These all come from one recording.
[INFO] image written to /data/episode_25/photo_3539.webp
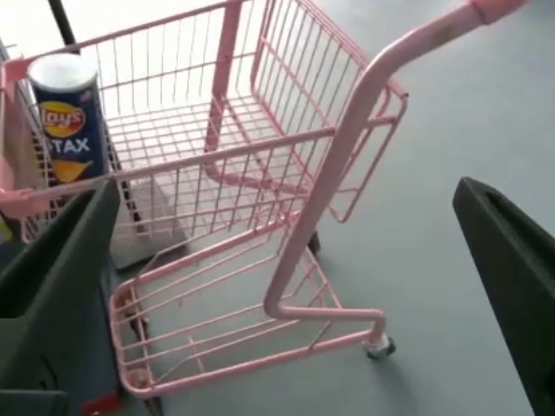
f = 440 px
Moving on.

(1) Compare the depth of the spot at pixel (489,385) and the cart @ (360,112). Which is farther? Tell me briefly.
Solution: The farther one is the spot at pixel (489,385).
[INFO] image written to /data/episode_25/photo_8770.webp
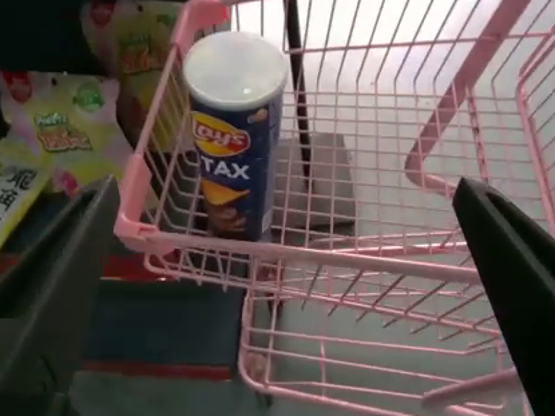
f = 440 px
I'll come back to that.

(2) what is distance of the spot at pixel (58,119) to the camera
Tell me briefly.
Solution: It's 48.5 cm away.
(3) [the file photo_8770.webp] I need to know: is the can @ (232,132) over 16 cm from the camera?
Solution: yes
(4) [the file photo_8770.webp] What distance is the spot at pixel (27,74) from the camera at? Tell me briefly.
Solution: Depth: 48.2 cm.
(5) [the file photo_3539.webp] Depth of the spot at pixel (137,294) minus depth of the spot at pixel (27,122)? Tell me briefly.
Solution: The spot at pixel (137,294) is 45.0 cm farther back.
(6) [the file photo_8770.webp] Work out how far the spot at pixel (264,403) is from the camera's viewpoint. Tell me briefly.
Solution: Looks like 90.0 cm.
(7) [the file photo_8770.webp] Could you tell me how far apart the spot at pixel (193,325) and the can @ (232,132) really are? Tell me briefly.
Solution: I'd say 66.9 cm.
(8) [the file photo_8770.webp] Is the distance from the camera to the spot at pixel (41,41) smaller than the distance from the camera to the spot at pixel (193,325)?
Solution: yes
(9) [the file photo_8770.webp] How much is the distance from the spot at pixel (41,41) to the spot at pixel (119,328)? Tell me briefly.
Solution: Just about 56.9 cm.
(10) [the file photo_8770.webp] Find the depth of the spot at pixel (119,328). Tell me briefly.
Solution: It's about 90.6 cm away.
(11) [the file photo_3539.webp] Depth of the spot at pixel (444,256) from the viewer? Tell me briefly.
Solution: Estimated at 130.8 cm.
